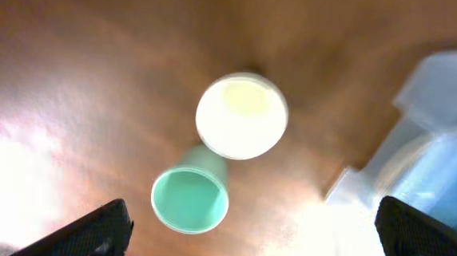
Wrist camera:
The camera is separated from the green cup located at 188,192 by 30.8 cm.
Taken left-right from the claw, the green cup located at 188,192 is located 8.0 cm left.
